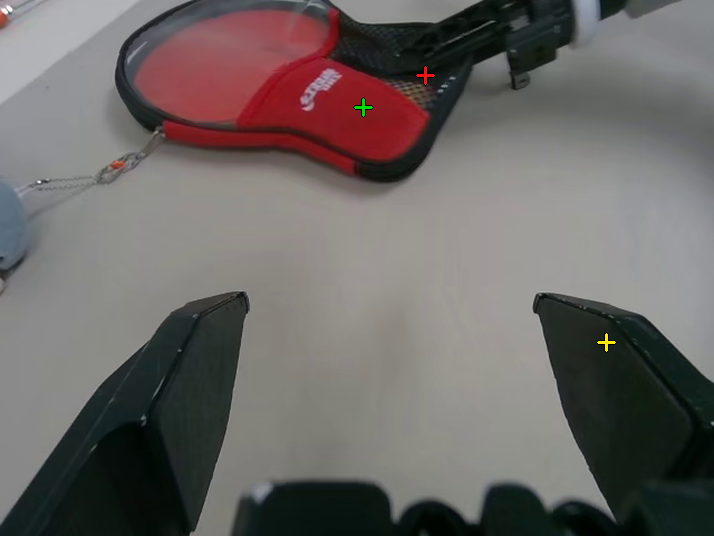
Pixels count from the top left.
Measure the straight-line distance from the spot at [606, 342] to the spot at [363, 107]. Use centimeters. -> That's roughly 23.9 cm.
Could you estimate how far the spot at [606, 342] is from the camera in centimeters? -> 7.6 cm, roughly.
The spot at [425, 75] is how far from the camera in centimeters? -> Depth: 29.9 cm.
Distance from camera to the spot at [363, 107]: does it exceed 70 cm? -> Nope.
